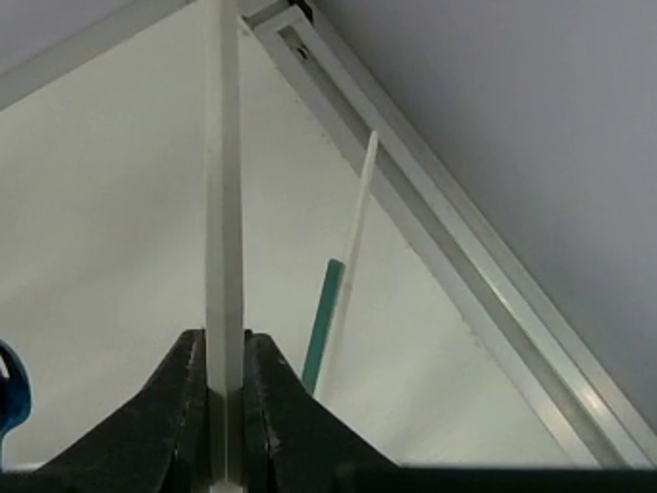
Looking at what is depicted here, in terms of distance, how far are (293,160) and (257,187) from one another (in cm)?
2.4

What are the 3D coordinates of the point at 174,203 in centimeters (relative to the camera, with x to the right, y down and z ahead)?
(-8.0, -2.2, 38.5)

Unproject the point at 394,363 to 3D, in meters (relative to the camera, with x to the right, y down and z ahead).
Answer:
(0.029, 0.053, 0.356)

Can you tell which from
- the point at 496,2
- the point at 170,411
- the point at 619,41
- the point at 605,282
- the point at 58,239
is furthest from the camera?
the point at 58,239

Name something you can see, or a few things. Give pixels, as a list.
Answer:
- white stick (224, 131)

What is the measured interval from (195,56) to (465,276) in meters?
0.188

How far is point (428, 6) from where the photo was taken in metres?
0.356

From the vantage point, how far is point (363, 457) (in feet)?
0.280

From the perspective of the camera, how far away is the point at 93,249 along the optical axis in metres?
0.376

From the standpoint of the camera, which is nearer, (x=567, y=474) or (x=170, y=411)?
(x=567, y=474)

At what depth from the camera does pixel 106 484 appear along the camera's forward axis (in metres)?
0.073

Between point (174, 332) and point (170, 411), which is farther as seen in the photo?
point (174, 332)

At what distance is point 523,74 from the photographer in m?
0.322

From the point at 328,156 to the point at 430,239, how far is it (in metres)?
0.066

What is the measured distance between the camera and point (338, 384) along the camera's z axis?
13.88 inches

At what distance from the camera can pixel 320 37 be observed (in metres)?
0.442

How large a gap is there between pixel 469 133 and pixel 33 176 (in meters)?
0.227

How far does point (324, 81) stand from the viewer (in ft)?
1.407
